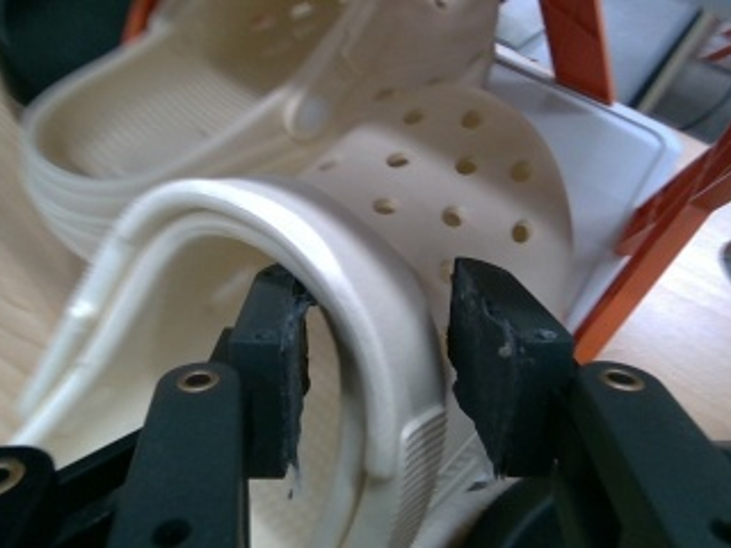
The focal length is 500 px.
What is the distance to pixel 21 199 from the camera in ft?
0.75

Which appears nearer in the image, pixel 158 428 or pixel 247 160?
pixel 158 428

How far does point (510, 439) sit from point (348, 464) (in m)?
0.03

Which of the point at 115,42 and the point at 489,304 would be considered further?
the point at 115,42

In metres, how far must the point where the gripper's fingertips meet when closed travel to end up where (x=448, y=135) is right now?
0.08

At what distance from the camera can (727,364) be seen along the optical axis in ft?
0.74

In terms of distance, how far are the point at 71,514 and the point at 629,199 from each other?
278mm

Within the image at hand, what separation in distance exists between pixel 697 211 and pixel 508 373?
11.0 cm

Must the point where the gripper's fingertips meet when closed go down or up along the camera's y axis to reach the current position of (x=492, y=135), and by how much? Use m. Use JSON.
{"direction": "up", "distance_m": 0.054}

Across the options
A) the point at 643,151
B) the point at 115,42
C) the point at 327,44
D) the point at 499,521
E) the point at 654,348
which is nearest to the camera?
the point at 499,521

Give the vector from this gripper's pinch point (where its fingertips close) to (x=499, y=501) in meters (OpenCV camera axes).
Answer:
(0.040, 0.066, 0.048)

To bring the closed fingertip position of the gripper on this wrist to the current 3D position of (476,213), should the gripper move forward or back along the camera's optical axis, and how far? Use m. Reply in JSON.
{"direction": "forward", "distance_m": 0.042}

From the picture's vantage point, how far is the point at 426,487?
0.09 meters

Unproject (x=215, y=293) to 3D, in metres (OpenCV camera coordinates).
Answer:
(-0.044, 0.006, 0.144)

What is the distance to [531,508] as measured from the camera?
6.10 inches

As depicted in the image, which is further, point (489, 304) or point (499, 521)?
point (499, 521)

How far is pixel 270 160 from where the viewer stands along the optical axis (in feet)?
0.63

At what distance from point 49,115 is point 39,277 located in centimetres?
7.2

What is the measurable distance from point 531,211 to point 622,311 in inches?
1.73

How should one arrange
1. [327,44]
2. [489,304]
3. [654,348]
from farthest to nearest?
1. [654,348]
2. [327,44]
3. [489,304]

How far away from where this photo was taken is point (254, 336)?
0.239 ft

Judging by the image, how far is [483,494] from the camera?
178 millimetres

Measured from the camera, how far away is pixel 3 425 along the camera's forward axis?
0.17 meters

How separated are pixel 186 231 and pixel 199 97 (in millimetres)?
143

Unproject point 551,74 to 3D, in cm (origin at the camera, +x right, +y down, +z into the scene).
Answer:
(11.9, -12.8, 32.3)

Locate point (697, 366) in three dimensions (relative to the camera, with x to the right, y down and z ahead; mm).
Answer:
(144, 40, 222)

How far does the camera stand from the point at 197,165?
0.550 ft
